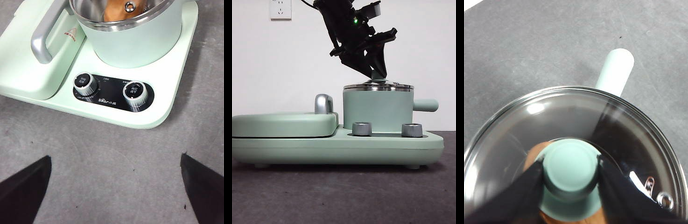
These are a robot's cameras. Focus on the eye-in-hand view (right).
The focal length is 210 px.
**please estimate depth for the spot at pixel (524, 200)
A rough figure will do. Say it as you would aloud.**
eighty-three millimetres

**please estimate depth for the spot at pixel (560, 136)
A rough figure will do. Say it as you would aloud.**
one hundred eighty-six millimetres

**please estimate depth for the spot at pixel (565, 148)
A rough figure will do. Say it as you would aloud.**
one hundred fourteen millimetres

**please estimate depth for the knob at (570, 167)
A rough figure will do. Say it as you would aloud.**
one hundred nine millimetres

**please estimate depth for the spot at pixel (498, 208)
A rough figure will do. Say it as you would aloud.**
seventy-three millimetres

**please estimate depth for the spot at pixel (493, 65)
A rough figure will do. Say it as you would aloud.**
three hundred seventy-one millimetres

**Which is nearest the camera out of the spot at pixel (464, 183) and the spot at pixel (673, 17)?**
the spot at pixel (464, 183)

